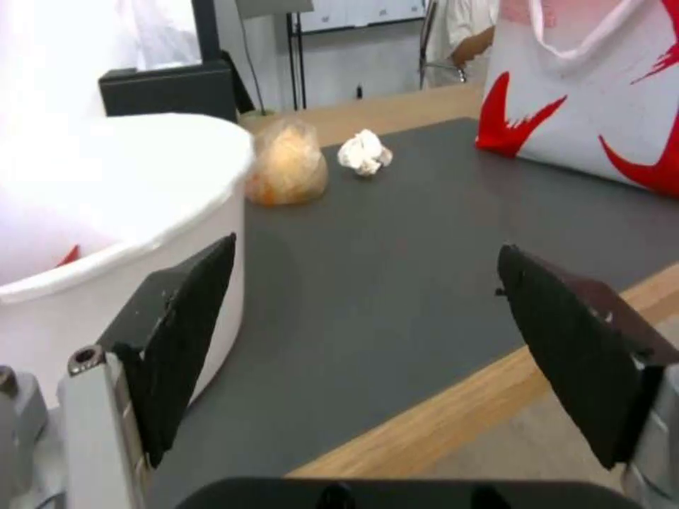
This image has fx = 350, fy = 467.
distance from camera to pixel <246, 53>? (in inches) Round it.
116 inches
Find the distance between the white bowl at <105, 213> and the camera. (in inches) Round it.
11 inches
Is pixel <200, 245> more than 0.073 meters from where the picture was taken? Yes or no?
Yes
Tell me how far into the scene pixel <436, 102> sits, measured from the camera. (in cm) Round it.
76 centimeters
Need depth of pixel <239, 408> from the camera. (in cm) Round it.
19 centimeters
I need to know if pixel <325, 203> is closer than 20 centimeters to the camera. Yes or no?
No
